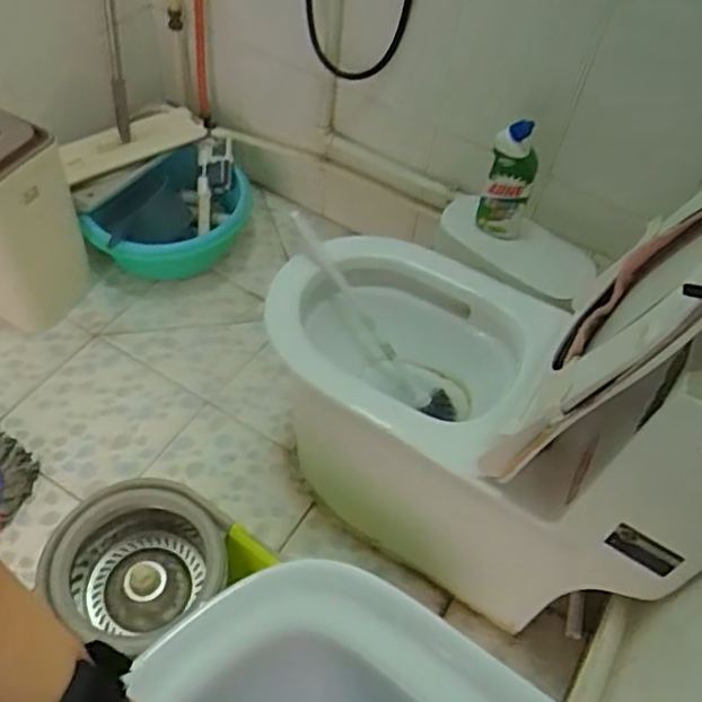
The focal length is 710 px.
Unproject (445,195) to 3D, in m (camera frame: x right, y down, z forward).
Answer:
(0.194, -0.319, 1.469)

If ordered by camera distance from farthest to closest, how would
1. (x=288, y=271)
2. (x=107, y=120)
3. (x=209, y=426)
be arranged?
1. (x=107, y=120)
2. (x=209, y=426)
3. (x=288, y=271)

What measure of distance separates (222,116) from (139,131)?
0.209 metres

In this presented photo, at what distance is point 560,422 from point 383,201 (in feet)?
3.042

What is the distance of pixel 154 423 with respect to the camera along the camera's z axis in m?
1.352

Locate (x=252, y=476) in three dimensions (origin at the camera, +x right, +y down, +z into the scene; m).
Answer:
(-0.180, 0.229, 1.302)

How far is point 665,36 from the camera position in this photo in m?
1.147

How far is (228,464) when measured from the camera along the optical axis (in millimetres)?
1308

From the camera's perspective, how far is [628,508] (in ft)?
2.731

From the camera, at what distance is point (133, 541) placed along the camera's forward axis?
3.505 ft

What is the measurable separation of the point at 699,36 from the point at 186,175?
1009mm

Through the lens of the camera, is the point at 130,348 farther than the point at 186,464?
Yes

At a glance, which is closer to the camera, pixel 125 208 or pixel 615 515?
pixel 615 515

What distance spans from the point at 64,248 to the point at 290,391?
505 mm

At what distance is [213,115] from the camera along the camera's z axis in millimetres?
1641

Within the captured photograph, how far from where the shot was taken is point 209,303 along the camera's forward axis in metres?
1.543

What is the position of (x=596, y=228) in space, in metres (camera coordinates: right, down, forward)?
(0.483, -0.241, 1.405)

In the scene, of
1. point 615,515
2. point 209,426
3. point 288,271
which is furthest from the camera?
point 209,426

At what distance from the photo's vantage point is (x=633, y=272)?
3.069 feet

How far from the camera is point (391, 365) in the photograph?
1219mm

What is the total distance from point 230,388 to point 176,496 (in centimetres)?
41.3

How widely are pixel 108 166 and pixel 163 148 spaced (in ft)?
0.410

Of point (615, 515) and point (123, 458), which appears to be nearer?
point (615, 515)
